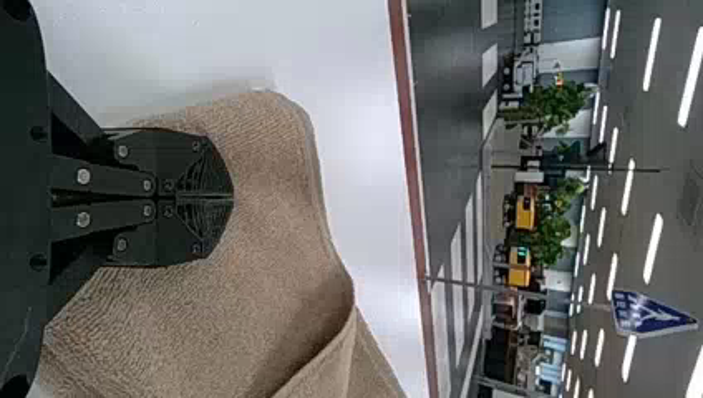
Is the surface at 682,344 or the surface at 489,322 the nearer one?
the surface at 682,344

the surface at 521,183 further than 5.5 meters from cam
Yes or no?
yes

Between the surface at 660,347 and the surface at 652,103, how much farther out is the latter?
about 1.07 meters

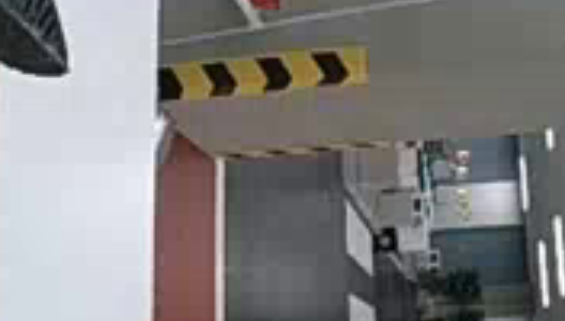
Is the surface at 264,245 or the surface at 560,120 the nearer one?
the surface at 560,120

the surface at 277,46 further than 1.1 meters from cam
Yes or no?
yes

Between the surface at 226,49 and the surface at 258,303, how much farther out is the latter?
about 1.41 meters

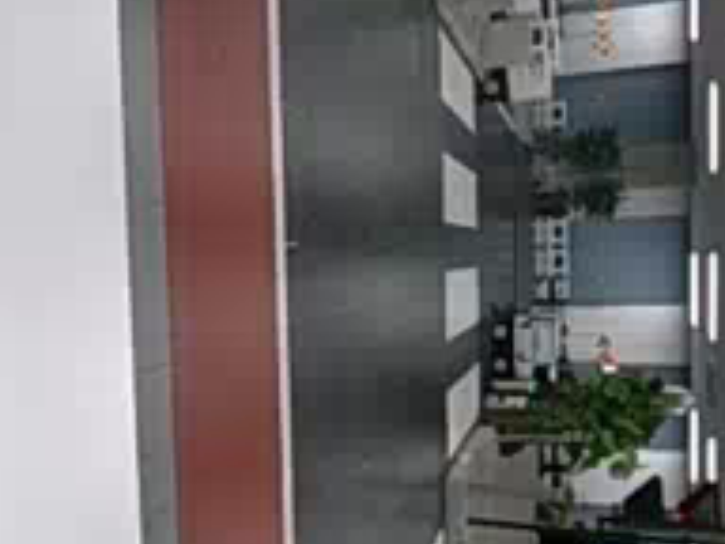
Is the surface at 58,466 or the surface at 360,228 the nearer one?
the surface at 58,466

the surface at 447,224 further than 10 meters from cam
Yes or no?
no

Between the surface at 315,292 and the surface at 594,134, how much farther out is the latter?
about 10.36 meters

